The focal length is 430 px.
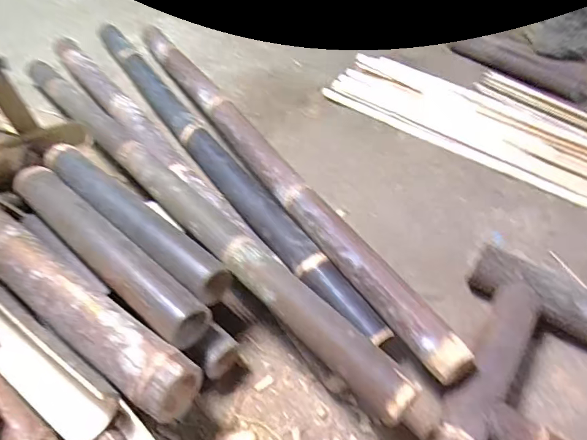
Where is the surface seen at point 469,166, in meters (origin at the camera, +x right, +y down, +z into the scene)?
(0.408, -0.123, 1.007)

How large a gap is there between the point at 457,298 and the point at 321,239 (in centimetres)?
27.1

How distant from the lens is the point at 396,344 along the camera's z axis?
0.69m

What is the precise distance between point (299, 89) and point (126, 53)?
1.734ft

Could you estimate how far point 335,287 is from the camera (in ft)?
2.46

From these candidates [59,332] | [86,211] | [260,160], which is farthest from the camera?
[260,160]

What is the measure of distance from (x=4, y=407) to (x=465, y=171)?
0.96 metres

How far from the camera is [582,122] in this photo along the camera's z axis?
3.445 ft

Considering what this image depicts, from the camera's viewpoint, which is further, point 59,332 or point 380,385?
point 59,332

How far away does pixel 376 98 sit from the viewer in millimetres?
1237

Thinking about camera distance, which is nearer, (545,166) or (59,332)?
(59,332)

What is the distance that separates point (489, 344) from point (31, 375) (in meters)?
0.67

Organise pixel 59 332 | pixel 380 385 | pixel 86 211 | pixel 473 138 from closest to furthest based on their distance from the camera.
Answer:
pixel 380 385 → pixel 59 332 → pixel 86 211 → pixel 473 138

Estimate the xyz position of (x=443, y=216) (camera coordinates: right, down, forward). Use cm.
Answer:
(31.3, -0.8, 90.8)

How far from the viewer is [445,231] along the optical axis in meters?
0.88

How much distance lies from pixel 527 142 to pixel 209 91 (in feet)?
2.59

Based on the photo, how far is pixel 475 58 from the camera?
1345 mm

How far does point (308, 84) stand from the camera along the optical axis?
131.3cm

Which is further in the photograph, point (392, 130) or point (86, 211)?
point (392, 130)

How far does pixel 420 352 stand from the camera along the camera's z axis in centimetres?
63.0

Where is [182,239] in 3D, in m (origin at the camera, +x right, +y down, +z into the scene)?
(-0.195, 0.034, 0.756)

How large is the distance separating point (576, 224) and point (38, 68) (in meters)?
1.45

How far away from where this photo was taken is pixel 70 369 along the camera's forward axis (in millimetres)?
605
